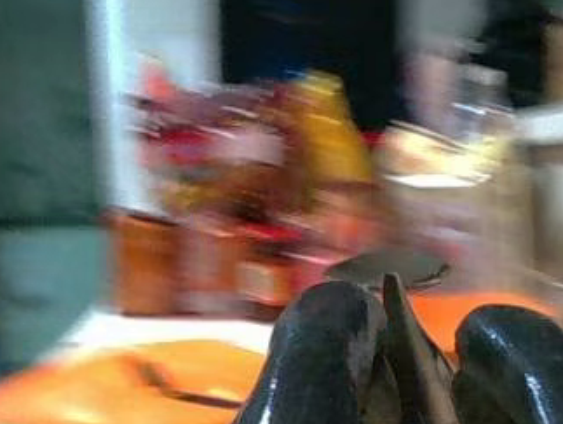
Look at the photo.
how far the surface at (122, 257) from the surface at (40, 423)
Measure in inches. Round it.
Roughly 16 inches in a straight line.
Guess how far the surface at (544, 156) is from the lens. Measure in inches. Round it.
I'd say 35 inches.
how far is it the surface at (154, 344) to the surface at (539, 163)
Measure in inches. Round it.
Approximately 22 inches.
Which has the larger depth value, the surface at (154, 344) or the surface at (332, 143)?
My answer is the surface at (332, 143).
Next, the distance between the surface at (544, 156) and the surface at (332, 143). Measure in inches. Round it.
roughly 11 inches
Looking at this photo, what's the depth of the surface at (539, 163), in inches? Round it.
36 inches or so.
